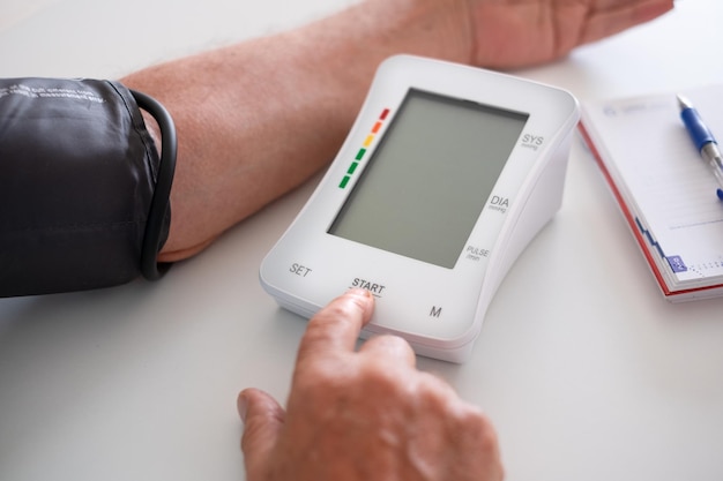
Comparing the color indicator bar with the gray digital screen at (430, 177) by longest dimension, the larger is the gray digital screen.
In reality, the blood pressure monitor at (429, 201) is 94mm wide.
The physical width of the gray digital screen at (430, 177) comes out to 57mm.
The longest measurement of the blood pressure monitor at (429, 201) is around 148mm.
